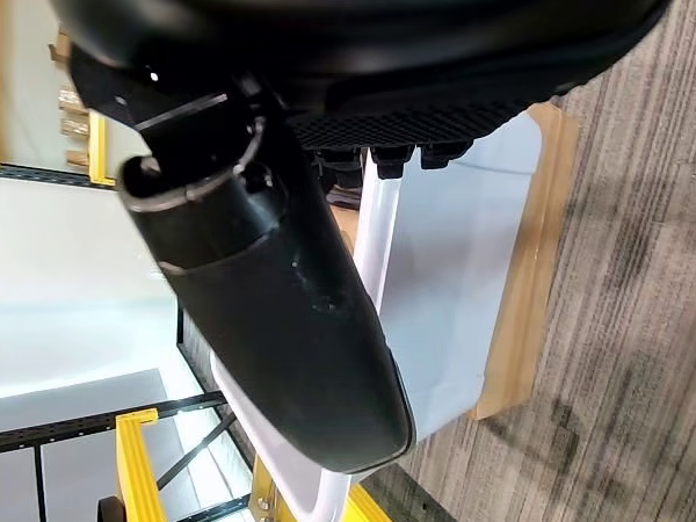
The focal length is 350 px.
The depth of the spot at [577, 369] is 60.6 centimetres.
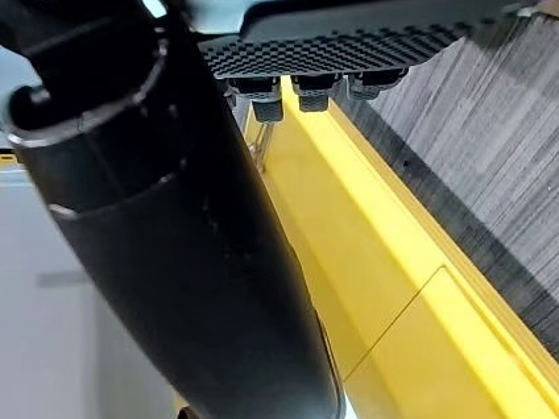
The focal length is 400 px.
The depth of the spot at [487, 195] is 84.3 centimetres.
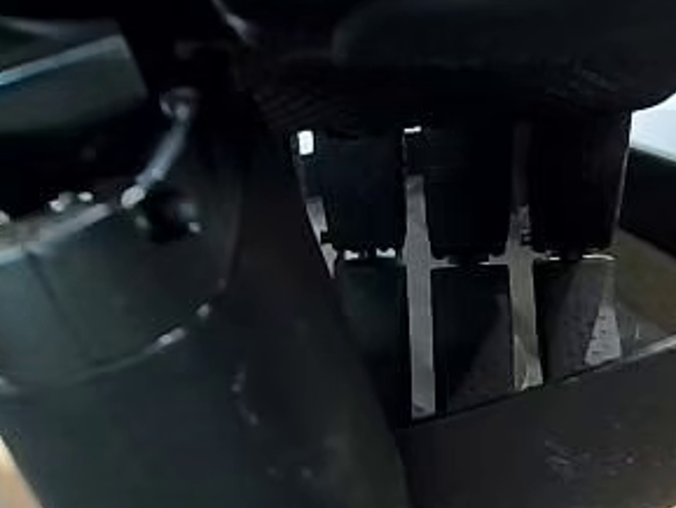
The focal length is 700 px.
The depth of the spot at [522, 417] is 7.8 centimetres.
